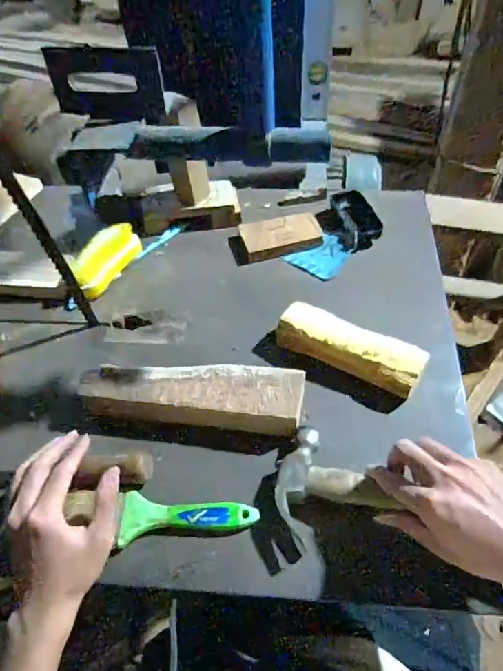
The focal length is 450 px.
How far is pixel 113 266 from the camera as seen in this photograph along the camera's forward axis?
656mm

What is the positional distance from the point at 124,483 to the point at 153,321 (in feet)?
0.811

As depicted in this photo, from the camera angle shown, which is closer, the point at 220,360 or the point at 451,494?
the point at 451,494

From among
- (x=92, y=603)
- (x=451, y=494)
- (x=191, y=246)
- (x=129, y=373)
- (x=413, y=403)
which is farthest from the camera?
(x=191, y=246)

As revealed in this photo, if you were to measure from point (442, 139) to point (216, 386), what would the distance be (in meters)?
1.108

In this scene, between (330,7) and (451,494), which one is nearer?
(451,494)

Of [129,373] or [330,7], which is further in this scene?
[330,7]

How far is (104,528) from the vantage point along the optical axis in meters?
0.387

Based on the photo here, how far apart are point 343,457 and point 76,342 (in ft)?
1.588

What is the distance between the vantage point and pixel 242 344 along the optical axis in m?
0.582

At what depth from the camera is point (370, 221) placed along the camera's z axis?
70.0 centimetres

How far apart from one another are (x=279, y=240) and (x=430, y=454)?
0.413m

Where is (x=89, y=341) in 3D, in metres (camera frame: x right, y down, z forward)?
(-0.209, 0.014, 0.590)

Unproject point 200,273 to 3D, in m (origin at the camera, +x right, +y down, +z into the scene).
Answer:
(-0.075, -0.082, 0.680)

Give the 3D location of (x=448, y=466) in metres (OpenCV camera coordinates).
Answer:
(0.163, 0.110, 0.353)

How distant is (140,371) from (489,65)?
1069 millimetres

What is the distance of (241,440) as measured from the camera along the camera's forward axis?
0.478 meters

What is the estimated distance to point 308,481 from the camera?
0.419m

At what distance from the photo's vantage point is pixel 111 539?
0.390 metres

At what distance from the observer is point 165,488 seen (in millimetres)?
473

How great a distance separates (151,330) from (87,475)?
0.221m

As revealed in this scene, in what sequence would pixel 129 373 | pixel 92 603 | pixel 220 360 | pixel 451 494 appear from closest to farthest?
pixel 451 494 → pixel 92 603 → pixel 129 373 → pixel 220 360

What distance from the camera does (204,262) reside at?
69.3 centimetres
